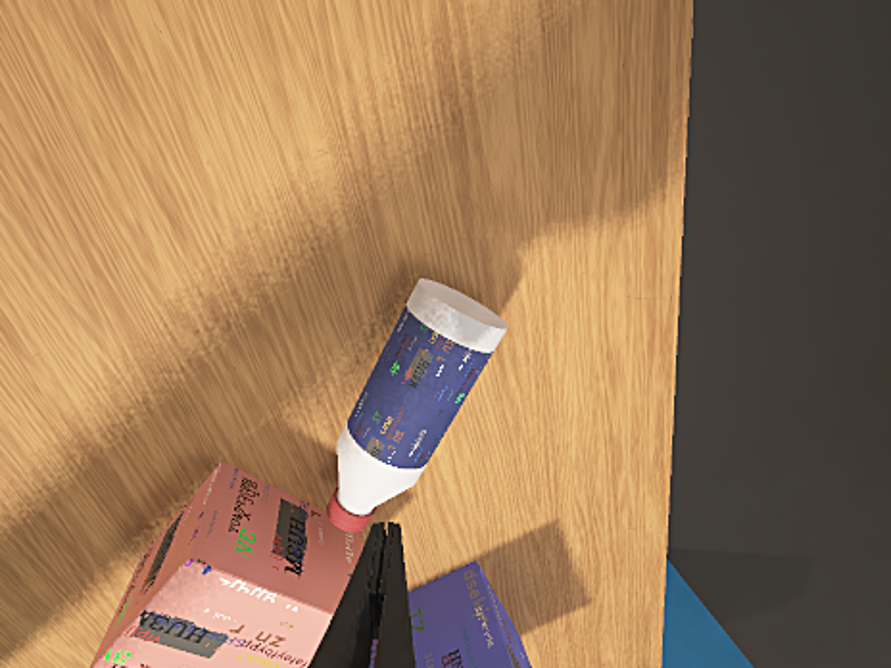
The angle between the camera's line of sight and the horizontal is 64 deg.
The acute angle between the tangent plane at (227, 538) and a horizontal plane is 90 deg.
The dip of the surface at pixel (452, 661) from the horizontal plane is 90 deg.
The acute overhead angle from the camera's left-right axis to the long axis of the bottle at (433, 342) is 62 deg.
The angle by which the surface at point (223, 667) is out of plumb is 90 deg.
